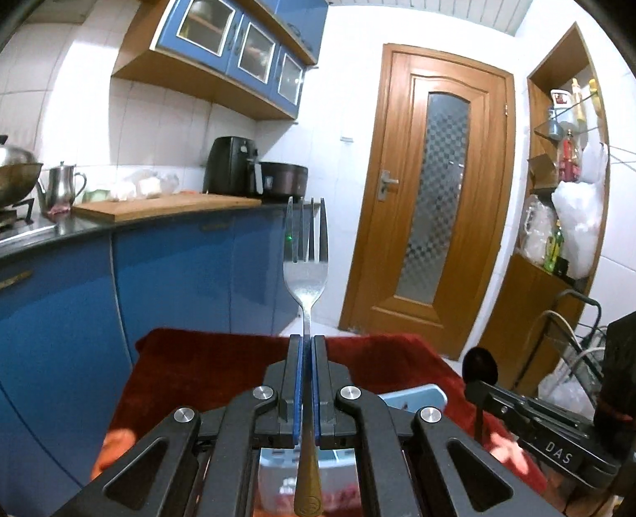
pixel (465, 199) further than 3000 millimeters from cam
No
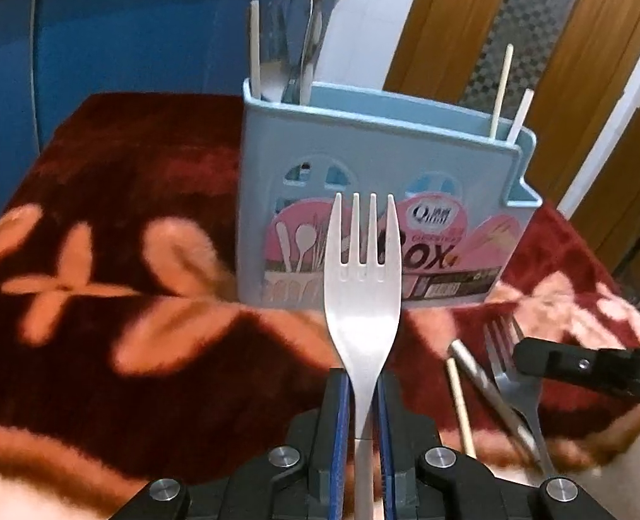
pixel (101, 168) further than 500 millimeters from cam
No
